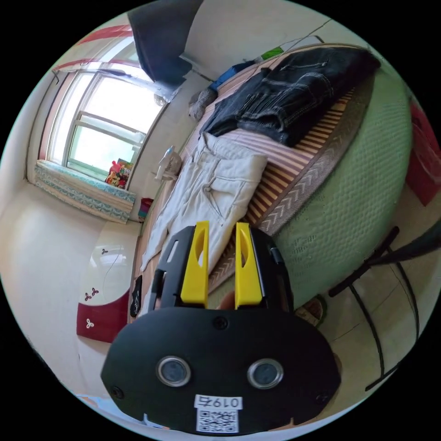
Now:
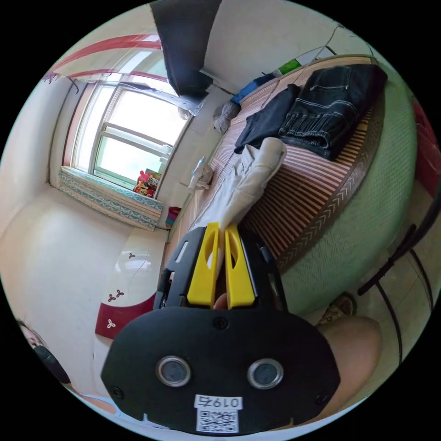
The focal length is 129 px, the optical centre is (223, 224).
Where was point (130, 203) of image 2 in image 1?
[102, 196]
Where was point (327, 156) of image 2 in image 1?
[284, 141]
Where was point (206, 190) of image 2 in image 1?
[174, 181]
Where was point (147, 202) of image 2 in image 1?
[118, 194]
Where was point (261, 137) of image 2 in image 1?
[222, 123]
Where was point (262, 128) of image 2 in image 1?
[225, 113]
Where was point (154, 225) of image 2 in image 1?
[126, 218]
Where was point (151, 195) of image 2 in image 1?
[123, 186]
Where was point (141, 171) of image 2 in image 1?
[113, 161]
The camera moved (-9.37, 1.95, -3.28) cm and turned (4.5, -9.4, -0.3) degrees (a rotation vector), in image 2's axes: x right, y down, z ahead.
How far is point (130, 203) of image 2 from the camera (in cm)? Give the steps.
In image 1: (102, 196)
Lens distortion: too large to triangulate
Depth by eye ~ 194.7 cm
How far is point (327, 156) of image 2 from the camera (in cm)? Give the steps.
In image 1: (284, 141)
Lens distortion: too large to triangulate
Depth by eye ~ 20.0 cm
